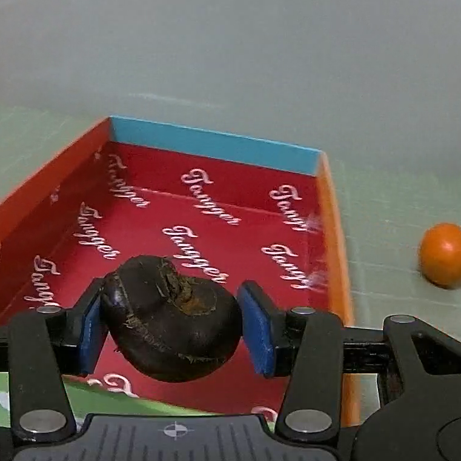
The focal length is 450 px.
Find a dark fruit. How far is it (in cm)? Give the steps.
Location: (174, 325)
Opposite edges: (102, 291), (232, 353)
Span in pixels = √((232 - 102)² + (353 - 291)²) = 144 px
Physical span ≈ 4.1 cm
Depth = focal length · physical span / span in pixels = 450 · 4.1 / 144 = 12.8 cm
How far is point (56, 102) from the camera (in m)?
0.57
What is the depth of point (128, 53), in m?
0.52
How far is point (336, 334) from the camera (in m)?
0.09
